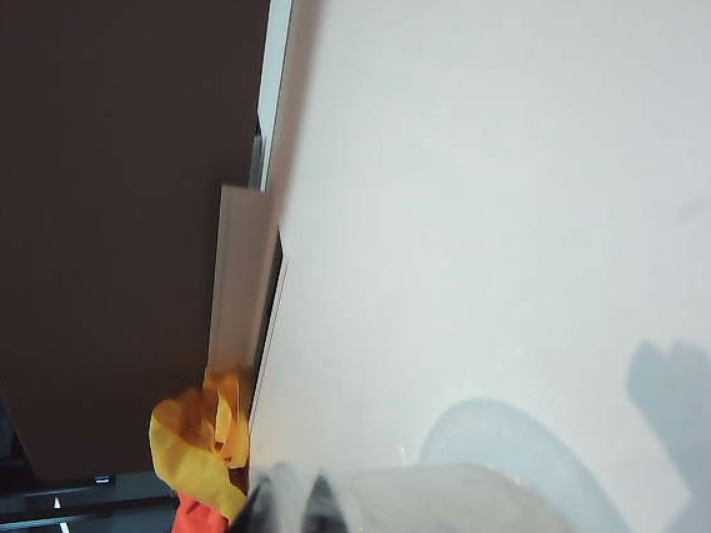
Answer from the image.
- Work out whether the spot at pixel (394,92) or the spot at pixel (30,496) is the more distant one.
- The spot at pixel (30,496)
- Give the depth of the spot at pixel (507,220) relative to the camera.
- 0.179 m
- Which of these is closer to the viewer: the spot at pixel (431,10) or the spot at pixel (665,295)?
- The spot at pixel (665,295)
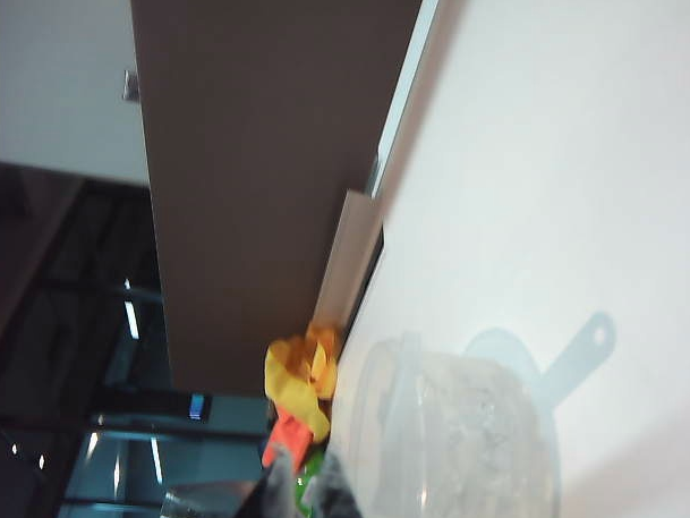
- Work out whether the spot at pixel (199,293) or the spot at pixel (537,376) is the more distant one.
- The spot at pixel (199,293)
- Give the depth of the spot at pixel (130,485) relative to the camera.
- 4.464 m
- Which of these is closer to the viewer: the spot at pixel (556,429) or the spot at pixel (675,503)?
- The spot at pixel (675,503)
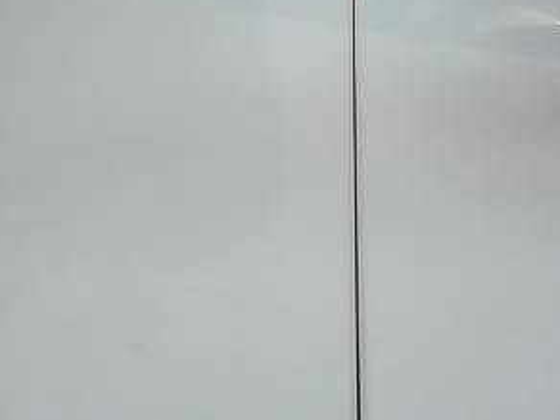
- Work out whether the spot at pixel (374,137) or the spot at pixel (409,409) is the more distant one.
- The spot at pixel (374,137)
- Give the depth of the spot at pixel (522,152) relative to the camera.
- 0.320 m
- Which of these is closer to the viewer: the spot at pixel (208,231) or the spot at pixel (476,41)?
- The spot at pixel (208,231)
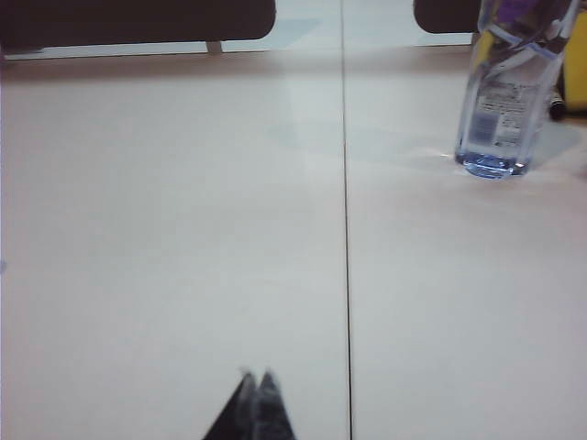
- Work out whether the spot at pixel (26,293) or the spot at pixel (523,161) is the more distant one.
- The spot at pixel (523,161)
- Give the depth of the spot at pixel (297,166) relative to the camera.
- 0.385 m
- Which of these is closer to the viewer: the spot at pixel (277,130) or the spot at pixel (151,386)?
- The spot at pixel (151,386)
